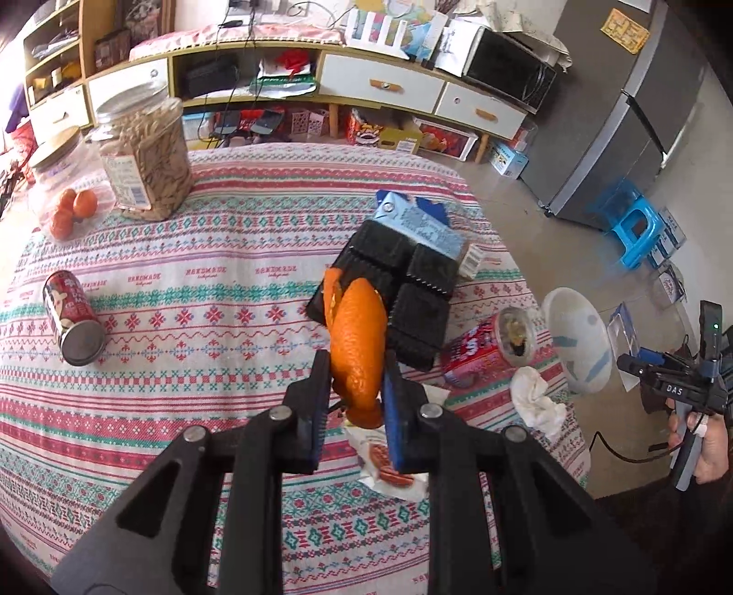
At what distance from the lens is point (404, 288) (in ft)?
0.715

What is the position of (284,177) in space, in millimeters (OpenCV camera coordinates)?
(-92, -146, 344)

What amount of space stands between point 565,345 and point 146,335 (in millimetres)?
644

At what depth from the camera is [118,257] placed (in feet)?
0.735

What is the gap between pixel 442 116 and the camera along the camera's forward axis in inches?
38.42

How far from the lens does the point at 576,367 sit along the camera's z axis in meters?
0.394

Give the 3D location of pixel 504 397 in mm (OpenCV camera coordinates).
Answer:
(149, 109, 237)

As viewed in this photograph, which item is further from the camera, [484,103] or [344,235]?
[484,103]

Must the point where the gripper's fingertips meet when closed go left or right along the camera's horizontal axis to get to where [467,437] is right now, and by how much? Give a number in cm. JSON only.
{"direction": "right", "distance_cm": 3.0}

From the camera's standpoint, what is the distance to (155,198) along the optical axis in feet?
0.784

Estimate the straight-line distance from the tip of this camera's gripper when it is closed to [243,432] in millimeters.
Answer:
73

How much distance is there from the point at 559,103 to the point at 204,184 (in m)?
1.539

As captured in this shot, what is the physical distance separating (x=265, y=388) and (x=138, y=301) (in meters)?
0.148

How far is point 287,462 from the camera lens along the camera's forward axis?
6.2cm

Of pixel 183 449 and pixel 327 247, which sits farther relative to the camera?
pixel 327 247

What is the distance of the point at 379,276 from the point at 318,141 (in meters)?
0.991

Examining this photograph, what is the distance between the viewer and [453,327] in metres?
0.273

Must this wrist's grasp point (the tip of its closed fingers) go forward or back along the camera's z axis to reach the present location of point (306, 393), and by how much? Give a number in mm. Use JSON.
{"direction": "back", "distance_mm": 46}

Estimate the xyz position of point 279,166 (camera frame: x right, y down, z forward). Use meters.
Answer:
(-0.103, -0.168, 0.355)

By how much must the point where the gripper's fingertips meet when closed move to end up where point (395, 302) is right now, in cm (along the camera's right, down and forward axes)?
(3.1, -2.4, 7.9)

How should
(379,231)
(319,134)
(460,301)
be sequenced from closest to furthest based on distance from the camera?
(379,231), (460,301), (319,134)

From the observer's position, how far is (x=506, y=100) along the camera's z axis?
91.4 centimetres

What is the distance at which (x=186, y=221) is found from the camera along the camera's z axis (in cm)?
26.5

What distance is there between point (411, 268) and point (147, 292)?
245 mm

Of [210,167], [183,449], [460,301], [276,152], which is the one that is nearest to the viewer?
[183,449]

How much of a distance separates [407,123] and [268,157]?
3.181 ft

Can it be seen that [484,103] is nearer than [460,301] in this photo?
No
